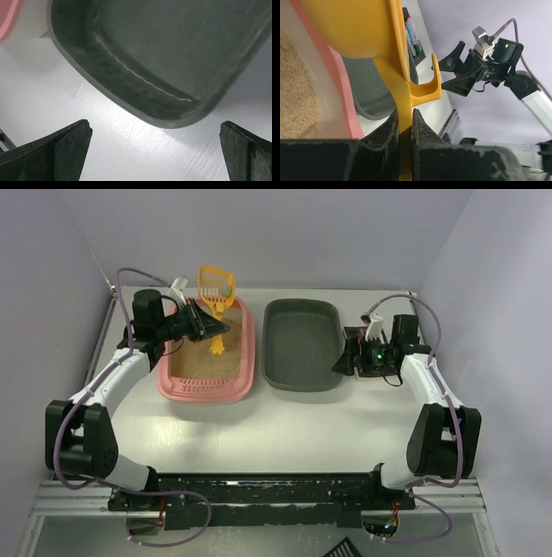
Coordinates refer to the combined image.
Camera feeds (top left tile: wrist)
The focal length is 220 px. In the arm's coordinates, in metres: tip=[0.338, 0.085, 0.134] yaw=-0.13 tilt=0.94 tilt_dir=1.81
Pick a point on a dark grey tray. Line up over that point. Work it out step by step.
Dark grey tray: at (175, 32)
Going straight down, the gripper lands at: (190, 114)
Error right in the picture: about -0.039 m
Error up in the picture: about 0.094 m
Picture right, in the arm's axes = (cos(yaw), sin(yaw)) = (cos(-0.13), sin(-0.13)) = (0.992, -0.130)
Picture up, in the arm's axes = (-sin(yaw), cos(yaw)) = (0.130, 0.992)
Move = error right * picture right + error up * picture up = -0.039 * (0.992, -0.130) + 0.094 * (0.130, 0.992) = (-0.026, 0.098) m
New position = tip + move = (0.338, 0.085) + (-0.026, 0.098) = (0.312, 0.183) m
Distance to move = sqrt((-0.026)^2 + 0.098^2) = 0.101 m
Lined up before the move (within 0.02 m)? 0.101 >= 0.02, so no
